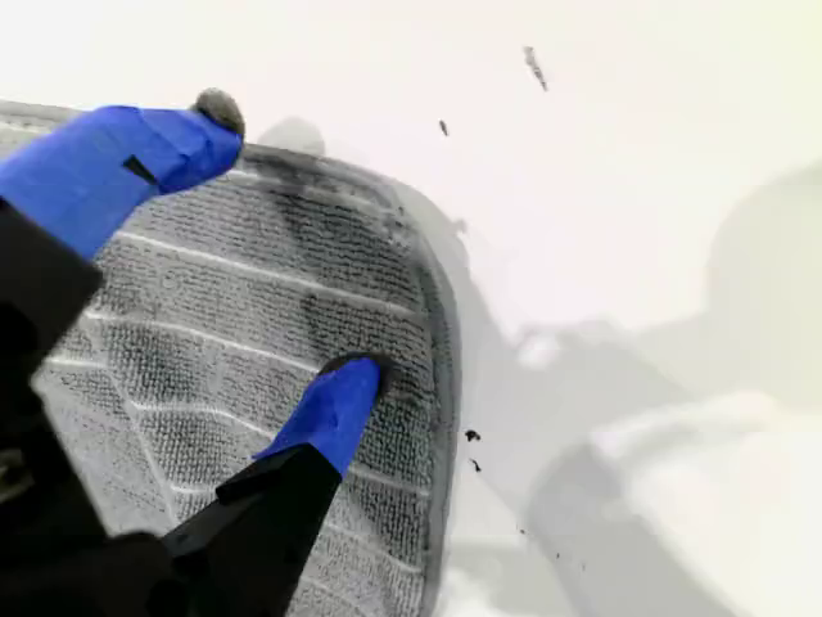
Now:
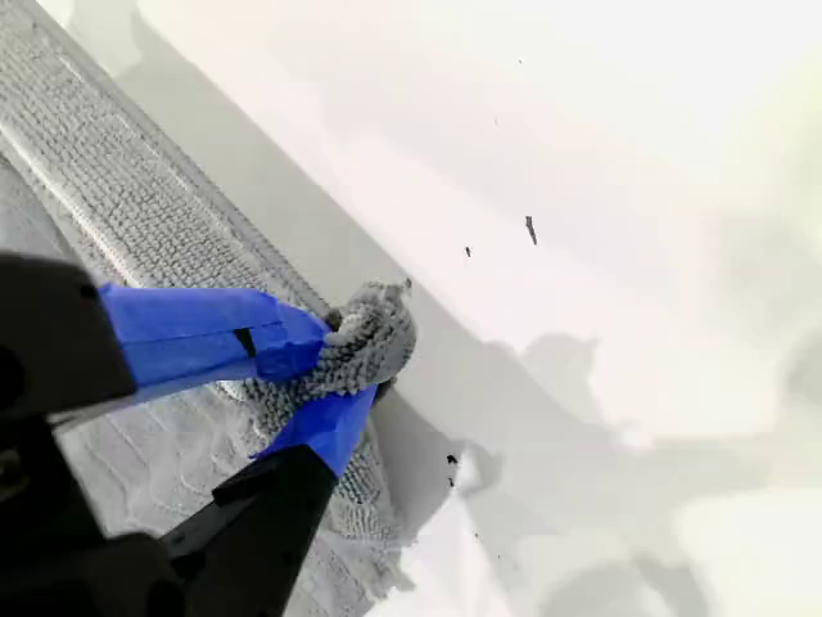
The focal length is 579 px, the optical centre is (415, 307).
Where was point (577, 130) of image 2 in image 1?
out of view
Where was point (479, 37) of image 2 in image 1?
out of view
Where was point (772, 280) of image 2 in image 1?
out of view
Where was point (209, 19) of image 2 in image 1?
out of view
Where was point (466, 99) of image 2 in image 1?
out of view
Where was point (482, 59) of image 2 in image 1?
out of view
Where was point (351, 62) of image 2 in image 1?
out of view
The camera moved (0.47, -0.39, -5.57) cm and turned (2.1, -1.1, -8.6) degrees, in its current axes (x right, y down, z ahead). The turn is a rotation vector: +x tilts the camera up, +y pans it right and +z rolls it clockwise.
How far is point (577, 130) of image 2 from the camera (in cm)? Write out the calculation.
Match in image 1: out of view, so can't triangulate
Depth ≈ 15.1 cm
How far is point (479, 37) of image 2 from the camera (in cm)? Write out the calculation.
Match in image 1: out of view, so can't triangulate
Depth ≈ 15.3 cm
